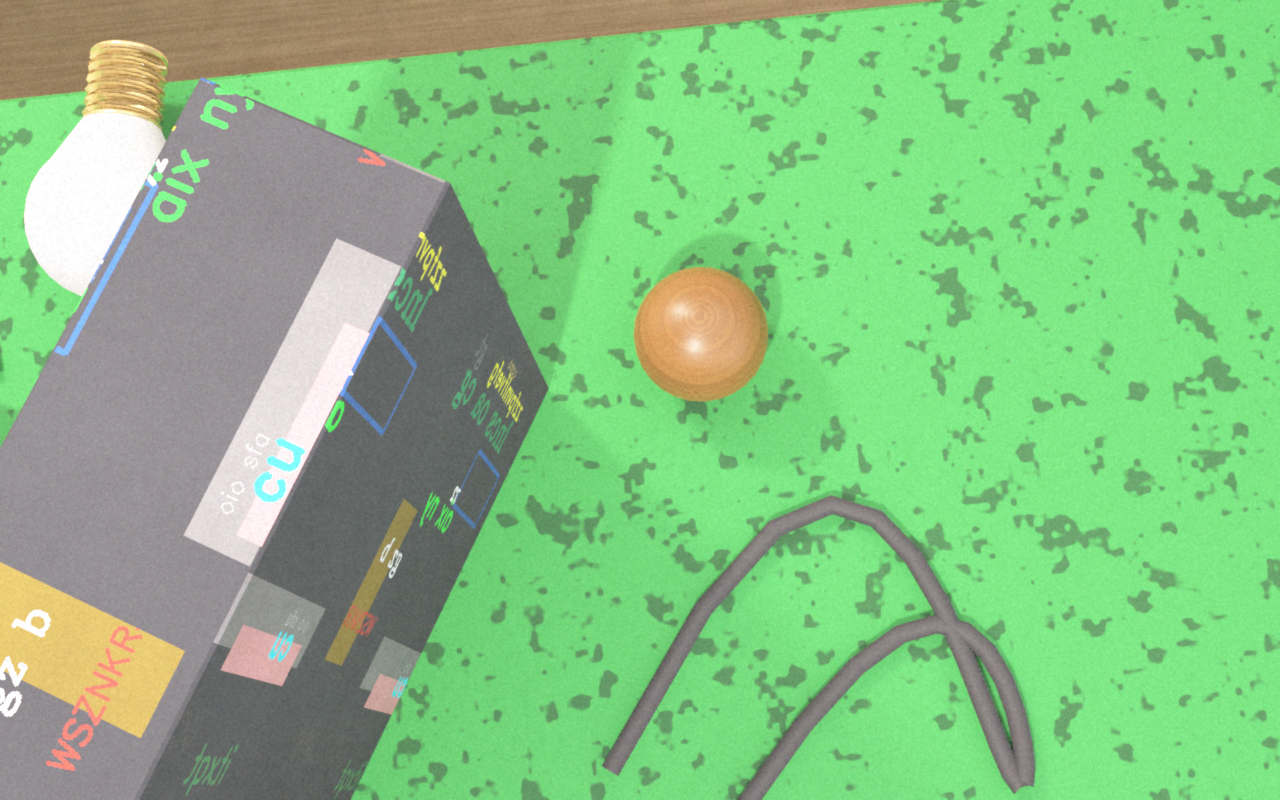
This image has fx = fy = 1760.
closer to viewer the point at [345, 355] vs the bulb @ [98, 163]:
point at [345, 355]
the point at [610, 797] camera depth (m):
0.550
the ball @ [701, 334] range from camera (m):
0.539
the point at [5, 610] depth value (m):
0.373
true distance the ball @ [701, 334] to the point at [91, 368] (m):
0.208
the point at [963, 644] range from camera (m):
0.549
